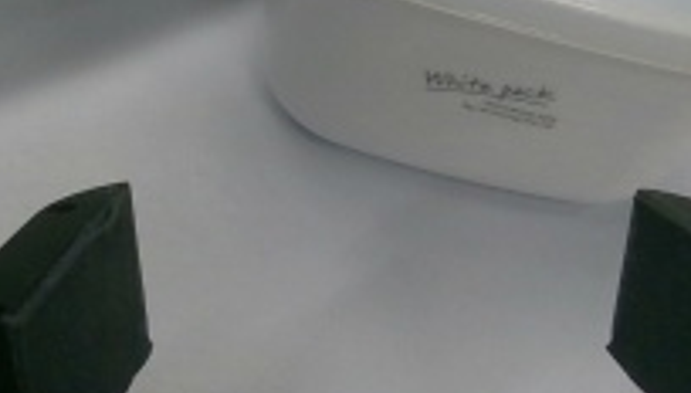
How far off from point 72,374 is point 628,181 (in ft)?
0.431

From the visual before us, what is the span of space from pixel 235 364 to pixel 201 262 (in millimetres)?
24

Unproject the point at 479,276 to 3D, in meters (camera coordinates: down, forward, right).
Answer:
(0.018, 0.168, 0.031)

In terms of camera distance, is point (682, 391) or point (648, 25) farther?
point (648, 25)

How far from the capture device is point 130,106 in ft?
0.578

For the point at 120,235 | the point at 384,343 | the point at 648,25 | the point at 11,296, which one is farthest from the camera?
the point at 384,343

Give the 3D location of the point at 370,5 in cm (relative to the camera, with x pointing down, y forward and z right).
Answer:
(-3.4, 13.5, 0.5)

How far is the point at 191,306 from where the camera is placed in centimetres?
15.1

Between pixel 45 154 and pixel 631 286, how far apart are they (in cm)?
12.6

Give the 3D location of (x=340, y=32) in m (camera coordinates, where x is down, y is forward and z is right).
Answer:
(-0.031, 0.144, -0.001)

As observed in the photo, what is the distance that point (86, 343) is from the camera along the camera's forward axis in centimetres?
8.4

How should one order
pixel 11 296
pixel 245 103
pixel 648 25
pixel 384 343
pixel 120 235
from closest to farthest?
1. pixel 11 296
2. pixel 120 235
3. pixel 648 25
4. pixel 384 343
5. pixel 245 103

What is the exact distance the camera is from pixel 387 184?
0.584 ft

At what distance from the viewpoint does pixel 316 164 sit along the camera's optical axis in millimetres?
177

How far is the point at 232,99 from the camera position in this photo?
18.4 centimetres

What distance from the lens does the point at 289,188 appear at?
172 millimetres

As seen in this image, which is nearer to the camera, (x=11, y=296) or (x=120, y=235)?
(x=11, y=296)

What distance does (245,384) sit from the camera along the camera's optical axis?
14.3 centimetres

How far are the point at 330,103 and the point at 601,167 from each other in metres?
0.062

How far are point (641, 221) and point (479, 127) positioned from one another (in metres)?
0.064

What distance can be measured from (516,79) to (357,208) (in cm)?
4.8

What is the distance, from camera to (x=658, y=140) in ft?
0.506

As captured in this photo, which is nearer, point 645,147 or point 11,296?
point 11,296
